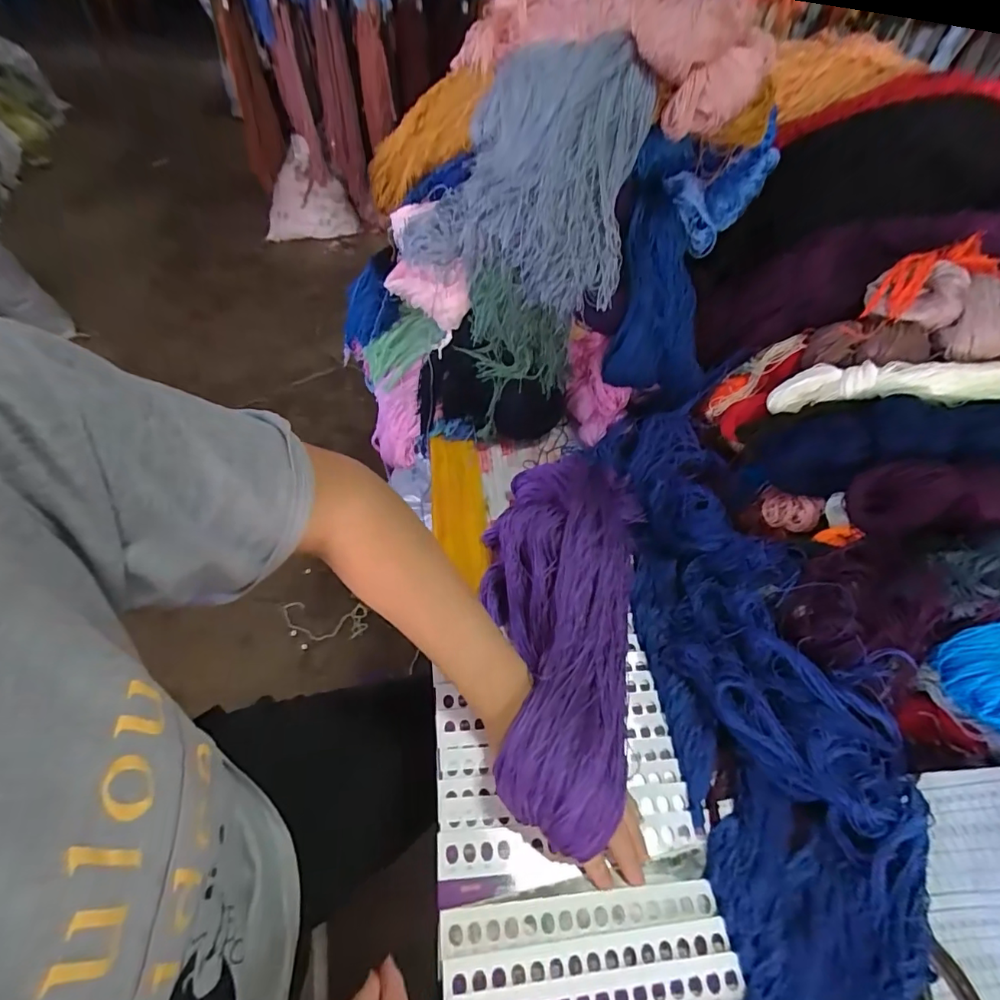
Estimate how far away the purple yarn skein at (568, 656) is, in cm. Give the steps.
Endpoints: (573, 453), (555, 853)
True size ~ 38.8 cm
Apparent size = sqrt((573 - 555)**2 + (853 - 453)**2) = 400 px
Focal length ~ 510 px
Distance = focal length * true size / apparent size = 510 * 38.8 / 400 = 49.5 cm
